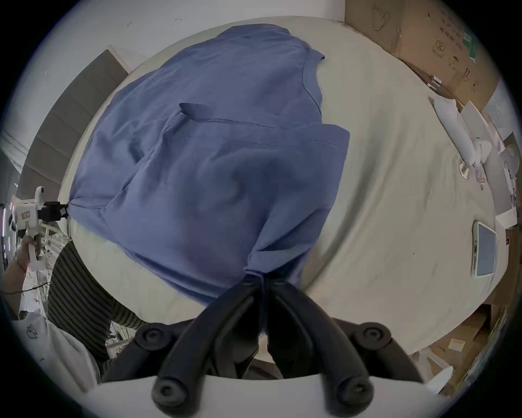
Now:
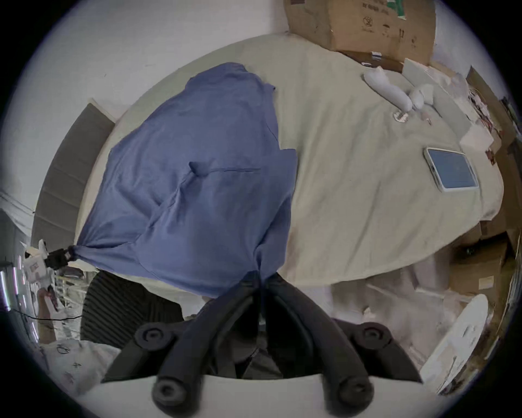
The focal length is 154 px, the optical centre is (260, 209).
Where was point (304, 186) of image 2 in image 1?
[358, 249]
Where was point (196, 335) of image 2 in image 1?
on the gripper
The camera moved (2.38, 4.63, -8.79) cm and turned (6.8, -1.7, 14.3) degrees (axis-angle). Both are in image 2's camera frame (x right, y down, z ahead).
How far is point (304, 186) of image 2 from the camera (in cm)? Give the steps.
In image 1: (358, 249)
Lens distortion: too large to triangulate
Depth by eye ≈ 17.0 cm
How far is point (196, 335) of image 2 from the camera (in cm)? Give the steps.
In image 1: it moves with the camera, so can't triangulate
Depth by eye ≈ 4.4 cm
